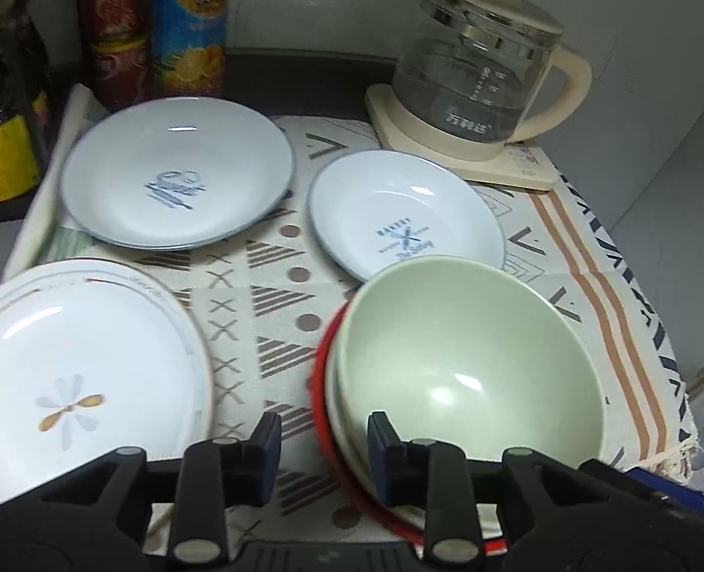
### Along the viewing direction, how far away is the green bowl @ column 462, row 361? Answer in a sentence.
The scene depth at the green bowl @ column 462, row 361 is 0.272 m.

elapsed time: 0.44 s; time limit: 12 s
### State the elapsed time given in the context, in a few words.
0.44 s elapsed

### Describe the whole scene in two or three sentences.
Three white plates and a stack of bowls sit on a beige cloth printed with geometric patterns. A glass kettle with a cream handle and base stands behind them, and some colourful containers are at the back left. Black gripper parts show along the bottom edge.

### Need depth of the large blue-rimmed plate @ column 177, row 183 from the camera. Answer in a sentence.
The scene depth at the large blue-rimmed plate @ column 177, row 183 is 0.370 m.

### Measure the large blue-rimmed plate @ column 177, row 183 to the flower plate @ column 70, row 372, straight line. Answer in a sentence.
Between the large blue-rimmed plate @ column 177, row 183 and the flower plate @ column 70, row 372, the distance is 0.197 m.

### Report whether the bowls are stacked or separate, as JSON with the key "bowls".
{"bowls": "stacked"}

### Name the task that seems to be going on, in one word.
Stacking

